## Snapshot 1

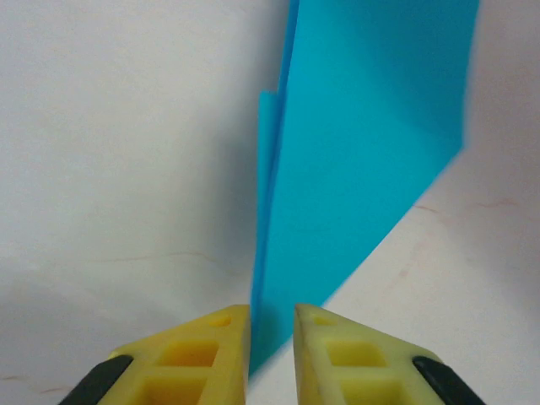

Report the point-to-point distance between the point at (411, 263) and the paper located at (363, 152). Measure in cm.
6.5
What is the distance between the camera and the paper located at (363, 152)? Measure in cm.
15.0
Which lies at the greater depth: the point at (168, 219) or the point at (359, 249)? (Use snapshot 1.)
point at (359, 249)
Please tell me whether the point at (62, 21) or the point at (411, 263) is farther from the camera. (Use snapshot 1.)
point at (411, 263)
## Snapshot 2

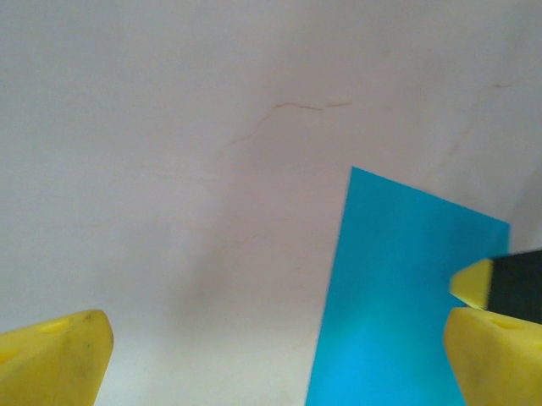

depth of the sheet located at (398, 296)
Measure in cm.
28.7
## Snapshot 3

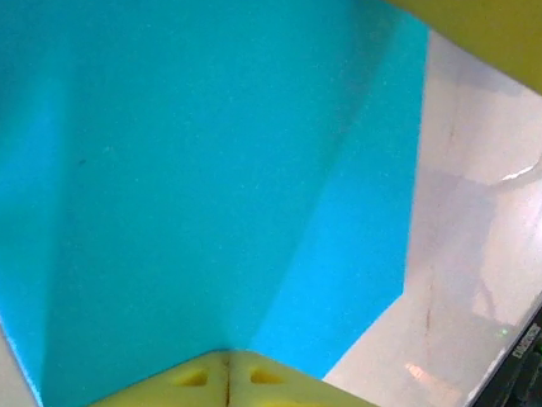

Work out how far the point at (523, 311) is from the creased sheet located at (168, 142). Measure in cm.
35.6
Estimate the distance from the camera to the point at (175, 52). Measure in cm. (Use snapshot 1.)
12.0
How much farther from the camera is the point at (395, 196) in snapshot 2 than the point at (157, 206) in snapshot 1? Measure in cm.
17.1
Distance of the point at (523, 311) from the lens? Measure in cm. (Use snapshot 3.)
35.9
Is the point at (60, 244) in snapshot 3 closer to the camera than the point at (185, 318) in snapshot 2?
Yes
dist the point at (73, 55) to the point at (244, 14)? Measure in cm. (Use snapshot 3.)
2.7
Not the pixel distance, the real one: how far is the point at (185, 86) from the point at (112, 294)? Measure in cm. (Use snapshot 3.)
3.0
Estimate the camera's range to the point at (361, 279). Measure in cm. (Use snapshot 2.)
27.6
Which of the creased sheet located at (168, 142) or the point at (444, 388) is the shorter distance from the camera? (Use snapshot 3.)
creased sheet located at (168, 142)
